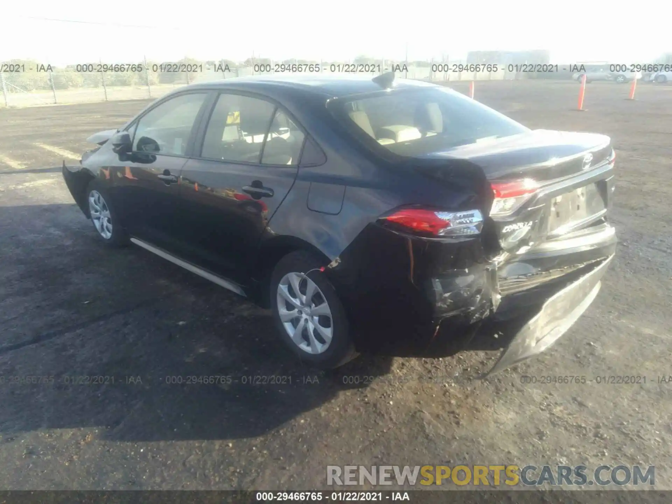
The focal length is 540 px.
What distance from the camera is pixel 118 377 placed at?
3309 mm

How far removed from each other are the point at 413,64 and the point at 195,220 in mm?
49626

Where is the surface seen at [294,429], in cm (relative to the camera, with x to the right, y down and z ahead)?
(-22, 93, 284)

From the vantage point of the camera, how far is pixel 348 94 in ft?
11.2

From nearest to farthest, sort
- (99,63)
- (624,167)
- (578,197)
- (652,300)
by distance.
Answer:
(578,197) → (652,300) → (624,167) → (99,63)

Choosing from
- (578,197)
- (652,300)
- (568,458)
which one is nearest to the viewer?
(568,458)

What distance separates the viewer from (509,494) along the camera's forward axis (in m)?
2.41

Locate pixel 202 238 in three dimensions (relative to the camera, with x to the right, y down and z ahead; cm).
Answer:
(-98, -10, 397)

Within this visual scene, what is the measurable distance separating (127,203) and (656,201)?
240 inches

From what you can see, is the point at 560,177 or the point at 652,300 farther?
the point at 652,300

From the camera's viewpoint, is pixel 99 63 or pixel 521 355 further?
pixel 99 63

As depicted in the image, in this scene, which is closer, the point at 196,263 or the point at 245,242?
the point at 245,242

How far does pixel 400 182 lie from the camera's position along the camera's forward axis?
106 inches

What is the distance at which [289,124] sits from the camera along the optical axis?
132 inches

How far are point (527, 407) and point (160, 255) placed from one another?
10.2 ft

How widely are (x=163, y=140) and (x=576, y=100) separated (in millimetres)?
22363

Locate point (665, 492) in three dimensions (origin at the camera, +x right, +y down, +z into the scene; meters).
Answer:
(1.45, 1.06, 2.39)

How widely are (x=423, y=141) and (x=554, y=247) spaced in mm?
992

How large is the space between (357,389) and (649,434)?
152cm

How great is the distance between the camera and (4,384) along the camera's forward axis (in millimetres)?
3252

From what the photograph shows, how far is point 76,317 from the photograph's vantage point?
4.06 metres

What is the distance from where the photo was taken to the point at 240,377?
3289 millimetres

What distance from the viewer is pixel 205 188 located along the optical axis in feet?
12.4
